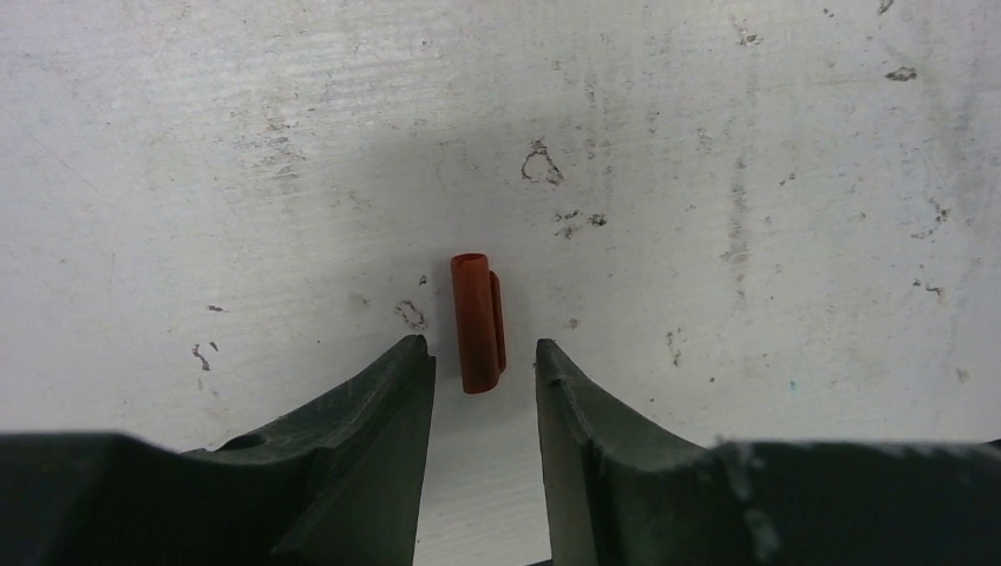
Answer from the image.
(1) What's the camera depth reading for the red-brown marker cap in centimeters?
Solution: 14.9 cm.
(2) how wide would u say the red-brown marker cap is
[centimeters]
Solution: 1.5 cm.
